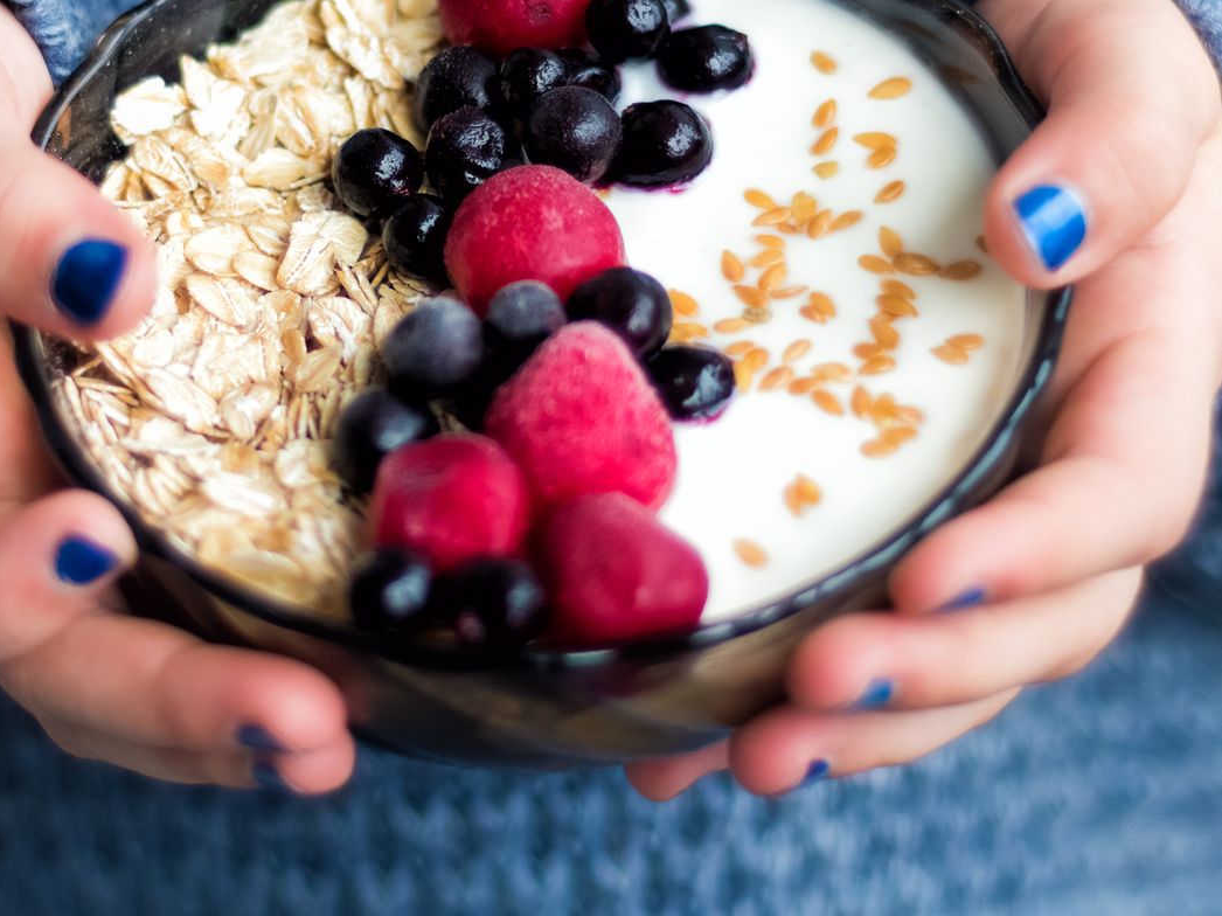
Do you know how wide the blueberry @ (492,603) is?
Around 0.5 inches across.
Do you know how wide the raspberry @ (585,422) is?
Around 1.0 inches across.
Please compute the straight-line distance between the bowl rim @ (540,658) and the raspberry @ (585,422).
The distance is about 1.5 inches.
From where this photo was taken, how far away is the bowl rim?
10.9 inches, roughly.
